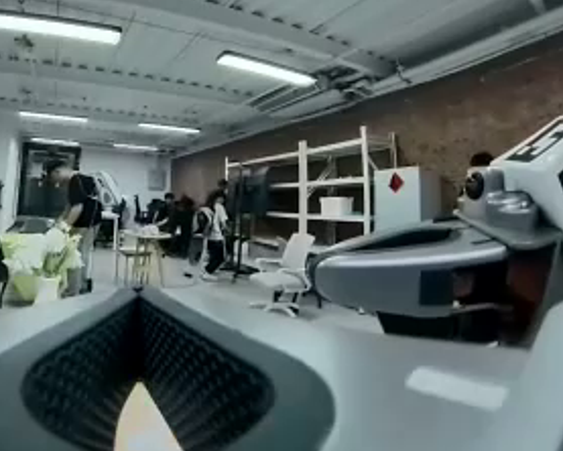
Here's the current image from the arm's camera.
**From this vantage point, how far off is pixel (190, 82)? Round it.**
4.1 m.

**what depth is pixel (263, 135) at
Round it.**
5.6 m.

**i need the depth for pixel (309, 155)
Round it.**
4.5 m.

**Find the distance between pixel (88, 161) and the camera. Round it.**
4.0 m.

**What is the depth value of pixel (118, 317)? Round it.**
0.1 m.

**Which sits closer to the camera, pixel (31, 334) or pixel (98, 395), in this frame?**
Pixel (31, 334).

